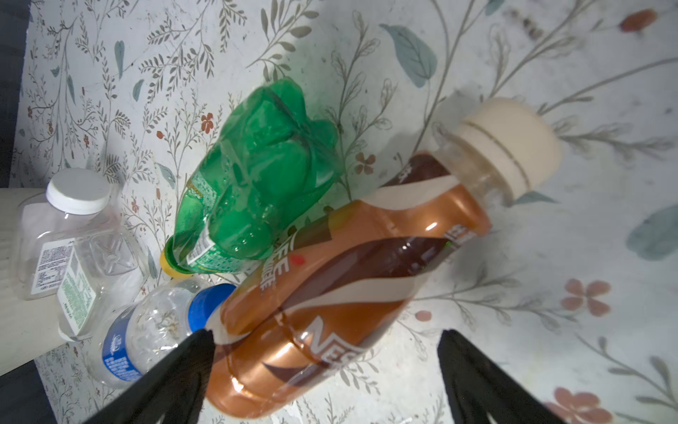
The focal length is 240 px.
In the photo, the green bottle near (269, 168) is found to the left of the gripper.
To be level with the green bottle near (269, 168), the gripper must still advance 1.3 inches.
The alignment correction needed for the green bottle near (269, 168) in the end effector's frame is 1.0 inches left and 2.3 inches up.
